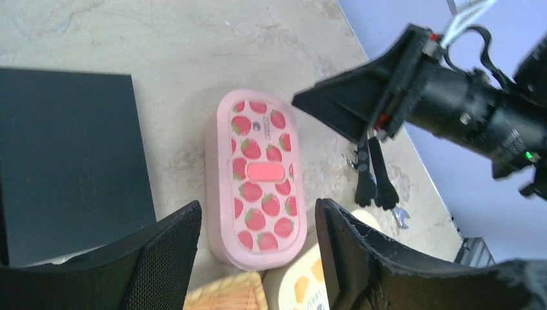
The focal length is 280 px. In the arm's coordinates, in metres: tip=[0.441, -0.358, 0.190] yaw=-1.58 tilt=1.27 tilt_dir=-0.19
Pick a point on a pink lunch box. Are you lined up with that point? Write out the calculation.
Pink lunch box: at (257, 225)
Going straight down, the gripper lands at: (184, 234)
Gap right in the picture ≈ 0.059 m
Gap up in the picture ≈ 0.008 m
Picture right, in the arm's axes = (cos(yaw), sin(yaw)) = (cos(-1.58), sin(-1.58)) = (-0.009, -1.000)
Picture up, in the arm's axes = (-sin(yaw), cos(yaw)) = (1.000, -0.009)
Move = gap right × picture right + gap up × picture up = 0.059 × (-0.009, -1.000) + 0.008 × (1.000, -0.009) = (0.007, -0.059) m
New position = tip + move = (0.441, -0.358) + (0.007, -0.059) = (0.448, -0.417) m
Distance to move = √(0.007² + (-0.059)²) = 0.059 m
Lined up (within 0.02 m)? 0.059 ≥ 0.02, so no
